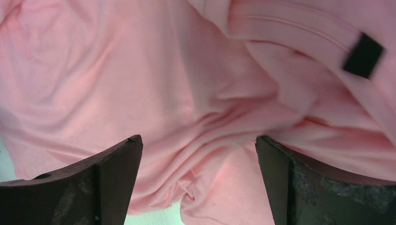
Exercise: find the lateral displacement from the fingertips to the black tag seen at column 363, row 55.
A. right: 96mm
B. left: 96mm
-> A. right: 96mm
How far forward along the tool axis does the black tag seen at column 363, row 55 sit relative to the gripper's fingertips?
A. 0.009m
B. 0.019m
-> B. 0.019m
